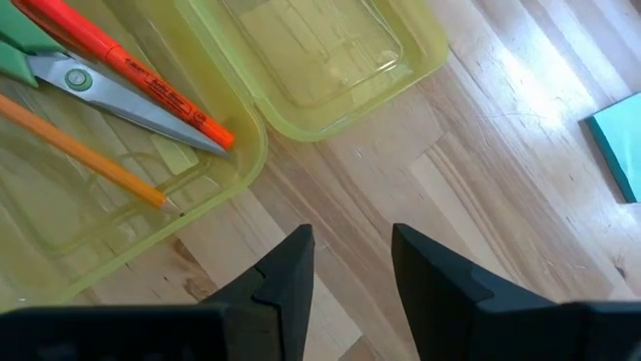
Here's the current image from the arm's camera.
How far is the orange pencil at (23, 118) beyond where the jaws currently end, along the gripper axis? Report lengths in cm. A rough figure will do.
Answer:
6 centimeters
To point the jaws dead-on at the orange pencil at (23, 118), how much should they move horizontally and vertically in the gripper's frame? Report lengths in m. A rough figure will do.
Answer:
0.15 meters to the left, then 0.03 meters up
